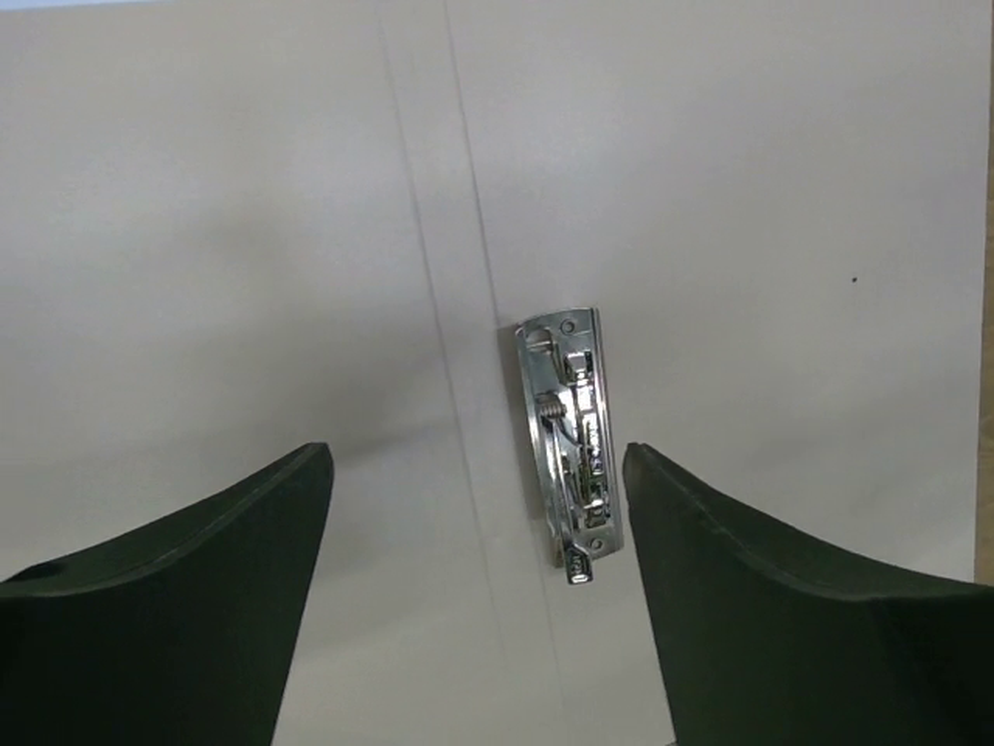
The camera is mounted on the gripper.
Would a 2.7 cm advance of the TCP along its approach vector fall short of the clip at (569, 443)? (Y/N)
Y
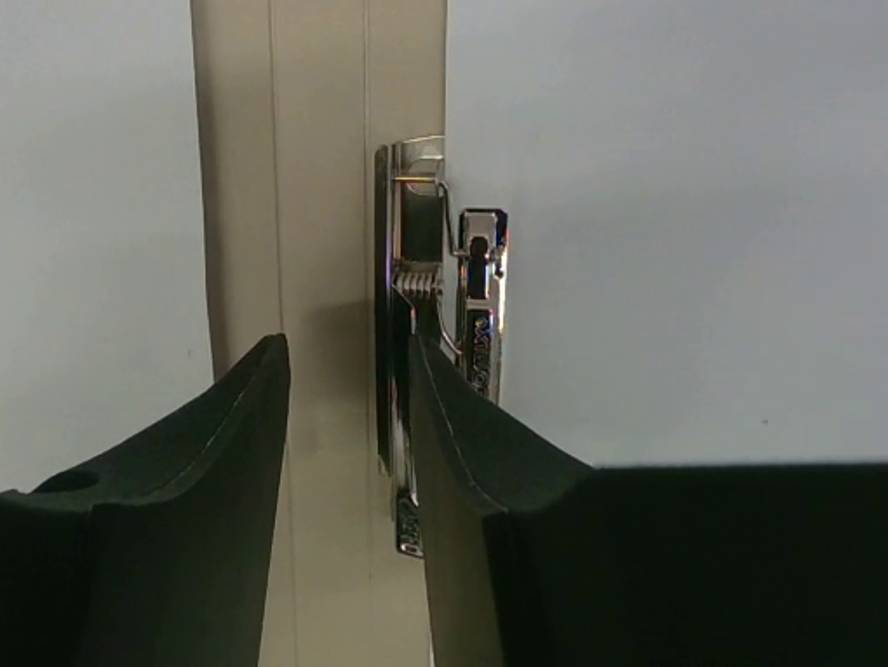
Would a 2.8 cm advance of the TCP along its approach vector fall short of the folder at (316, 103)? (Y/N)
Y
